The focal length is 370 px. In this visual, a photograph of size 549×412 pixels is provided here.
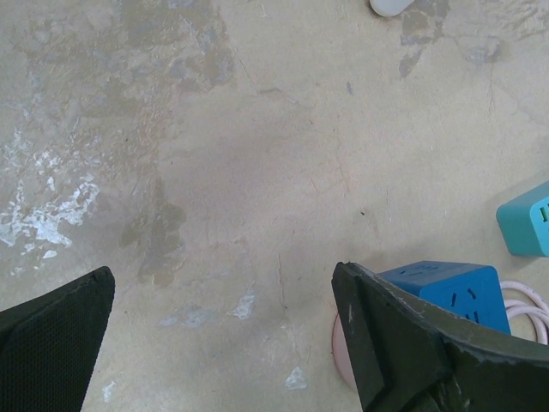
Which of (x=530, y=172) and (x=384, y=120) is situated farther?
(x=530, y=172)

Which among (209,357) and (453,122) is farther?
(453,122)

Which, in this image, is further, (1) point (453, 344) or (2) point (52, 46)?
(2) point (52, 46)

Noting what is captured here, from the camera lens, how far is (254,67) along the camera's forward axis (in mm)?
283

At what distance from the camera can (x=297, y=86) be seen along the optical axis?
29.4 cm

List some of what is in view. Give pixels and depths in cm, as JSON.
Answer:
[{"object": "blue cube", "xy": [446, 293], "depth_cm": 21.8}]

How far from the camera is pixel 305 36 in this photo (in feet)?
0.981

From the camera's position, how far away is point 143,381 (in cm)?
24.3

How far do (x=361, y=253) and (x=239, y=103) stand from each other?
0.153 meters

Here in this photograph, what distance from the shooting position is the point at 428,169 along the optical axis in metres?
0.329

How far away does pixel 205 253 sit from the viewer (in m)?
0.262

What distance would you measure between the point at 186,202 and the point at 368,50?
0.200 metres

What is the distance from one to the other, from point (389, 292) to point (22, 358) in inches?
3.79

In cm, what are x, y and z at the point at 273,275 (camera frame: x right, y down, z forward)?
(-0.1, 5.2, 27.7)

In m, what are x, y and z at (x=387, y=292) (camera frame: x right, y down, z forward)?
(0.033, 0.025, 0.109)

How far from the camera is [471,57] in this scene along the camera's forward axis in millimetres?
352

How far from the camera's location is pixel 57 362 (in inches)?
3.74

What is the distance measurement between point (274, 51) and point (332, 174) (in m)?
0.107
